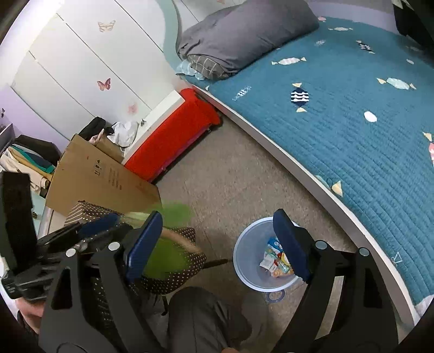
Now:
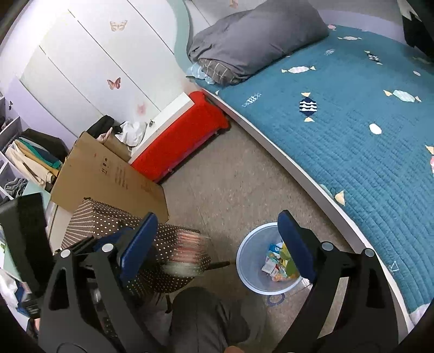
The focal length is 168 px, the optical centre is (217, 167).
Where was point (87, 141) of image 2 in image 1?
[79, 143]
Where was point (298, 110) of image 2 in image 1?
[290, 100]
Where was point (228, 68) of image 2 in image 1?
[217, 63]
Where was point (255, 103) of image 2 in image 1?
[245, 96]
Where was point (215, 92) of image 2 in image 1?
[205, 88]
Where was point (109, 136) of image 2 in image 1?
[101, 137]
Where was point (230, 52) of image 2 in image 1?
[219, 46]
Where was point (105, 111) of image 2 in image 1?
[96, 113]
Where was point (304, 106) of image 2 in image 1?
[295, 97]
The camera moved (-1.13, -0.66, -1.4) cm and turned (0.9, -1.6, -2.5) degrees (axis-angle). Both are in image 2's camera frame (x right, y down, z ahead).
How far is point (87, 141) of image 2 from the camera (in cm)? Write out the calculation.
Same point in image 1: (79, 143)
Lens distortion: too large to triangulate
Depth ≈ 83.6 cm
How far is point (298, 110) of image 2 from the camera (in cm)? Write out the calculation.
Same point in image 1: (290, 100)
Lens distortion: too large to triangulate
Depth ≈ 49.5 cm
